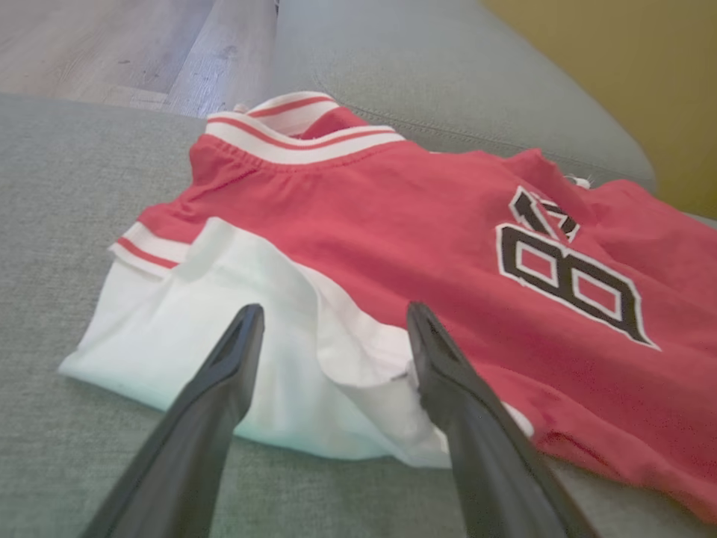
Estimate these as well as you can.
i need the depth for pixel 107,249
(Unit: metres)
0.136 m
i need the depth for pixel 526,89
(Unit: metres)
0.544 m
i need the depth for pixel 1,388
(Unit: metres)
0.094 m
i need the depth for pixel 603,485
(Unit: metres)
0.129 m
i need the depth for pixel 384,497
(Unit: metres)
0.106 m
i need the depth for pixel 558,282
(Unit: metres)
0.151 m
